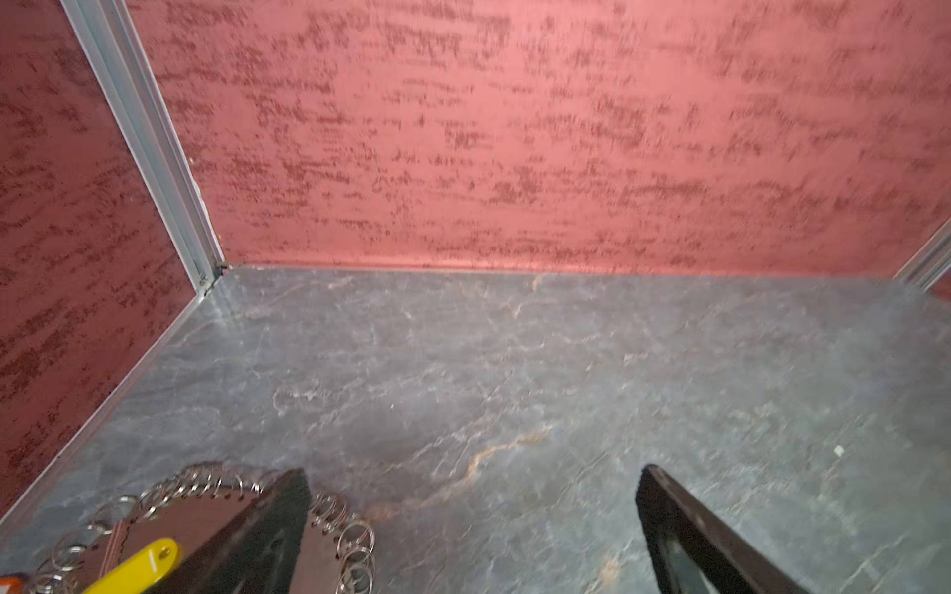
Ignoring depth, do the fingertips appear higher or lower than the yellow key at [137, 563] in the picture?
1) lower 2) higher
2)

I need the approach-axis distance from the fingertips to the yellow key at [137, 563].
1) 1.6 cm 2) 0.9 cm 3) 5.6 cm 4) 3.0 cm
3)

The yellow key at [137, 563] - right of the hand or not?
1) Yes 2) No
2)

